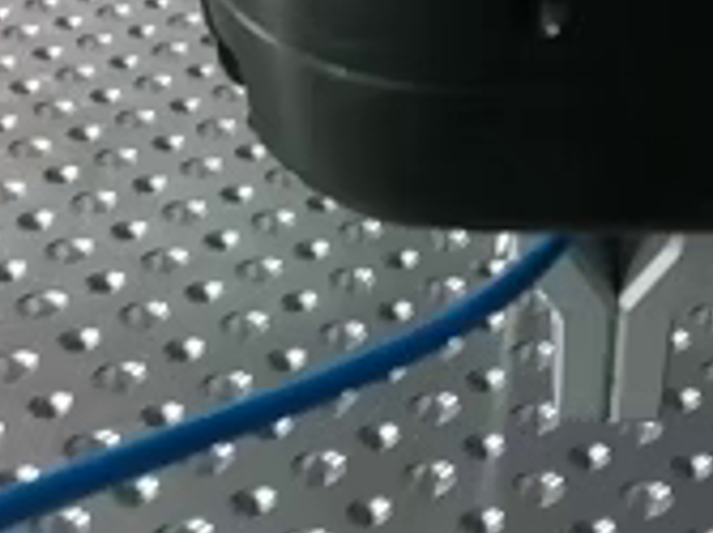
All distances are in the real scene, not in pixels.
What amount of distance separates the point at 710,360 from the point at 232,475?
0.104m

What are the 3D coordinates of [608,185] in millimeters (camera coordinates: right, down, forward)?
(17, -6, 87)

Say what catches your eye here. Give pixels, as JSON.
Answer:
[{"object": "blue cable", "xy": [87, 479]}]

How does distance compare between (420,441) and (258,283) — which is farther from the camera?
(258,283)

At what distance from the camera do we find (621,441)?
0.800 ft

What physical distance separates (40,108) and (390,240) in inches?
4.01

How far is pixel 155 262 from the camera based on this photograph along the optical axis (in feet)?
0.947

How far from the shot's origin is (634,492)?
0.231 m

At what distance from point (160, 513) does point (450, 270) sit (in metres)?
0.093

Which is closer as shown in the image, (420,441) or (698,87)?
(698,87)

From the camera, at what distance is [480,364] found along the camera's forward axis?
26.2 cm

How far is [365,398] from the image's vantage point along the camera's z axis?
0.251 m

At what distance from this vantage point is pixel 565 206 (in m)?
0.089

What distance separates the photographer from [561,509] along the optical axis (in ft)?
0.747

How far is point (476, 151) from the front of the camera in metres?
0.086

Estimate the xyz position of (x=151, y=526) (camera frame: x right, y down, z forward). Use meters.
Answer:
(-0.034, 0.044, 0.222)

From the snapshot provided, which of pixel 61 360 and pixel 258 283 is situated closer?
pixel 61 360

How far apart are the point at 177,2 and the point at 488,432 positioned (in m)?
0.202
